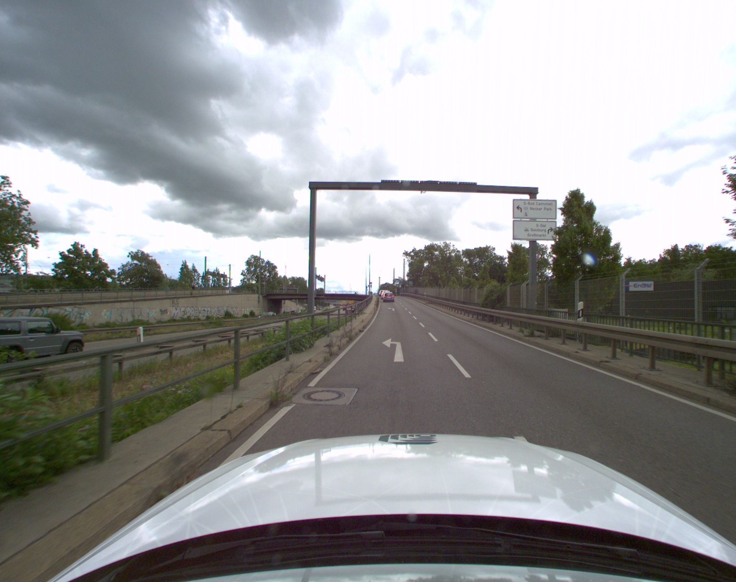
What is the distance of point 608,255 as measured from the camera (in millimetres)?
11730

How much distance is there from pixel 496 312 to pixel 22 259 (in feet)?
157

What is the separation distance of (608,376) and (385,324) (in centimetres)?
1452

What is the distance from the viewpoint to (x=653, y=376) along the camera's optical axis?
6.09 m

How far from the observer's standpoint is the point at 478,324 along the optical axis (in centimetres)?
1979

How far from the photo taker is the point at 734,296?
5.82 metres

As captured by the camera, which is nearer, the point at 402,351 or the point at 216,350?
the point at 402,351

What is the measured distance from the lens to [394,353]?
33.0ft

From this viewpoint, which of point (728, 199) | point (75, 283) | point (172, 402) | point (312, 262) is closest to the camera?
point (172, 402)

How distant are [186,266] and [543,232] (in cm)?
8380

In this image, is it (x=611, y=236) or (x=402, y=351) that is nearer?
(x=402, y=351)

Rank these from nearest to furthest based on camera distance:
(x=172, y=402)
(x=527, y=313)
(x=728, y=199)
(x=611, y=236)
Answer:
(x=172, y=402) → (x=728, y=199) → (x=611, y=236) → (x=527, y=313)

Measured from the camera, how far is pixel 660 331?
753cm

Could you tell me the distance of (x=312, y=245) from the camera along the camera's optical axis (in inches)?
698

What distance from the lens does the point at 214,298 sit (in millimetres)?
73245

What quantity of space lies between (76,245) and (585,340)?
6659cm

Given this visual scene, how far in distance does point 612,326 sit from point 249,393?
817 centimetres

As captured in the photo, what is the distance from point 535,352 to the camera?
9.74m

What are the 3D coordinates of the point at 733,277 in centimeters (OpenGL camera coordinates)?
(680, 25, -586)

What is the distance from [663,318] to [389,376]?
6.59 meters

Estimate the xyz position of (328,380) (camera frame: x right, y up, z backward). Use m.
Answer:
(-0.74, -1.72, -6.90)

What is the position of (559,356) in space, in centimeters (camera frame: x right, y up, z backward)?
(530, -177, -913)

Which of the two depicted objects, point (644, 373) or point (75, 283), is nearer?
point (644, 373)
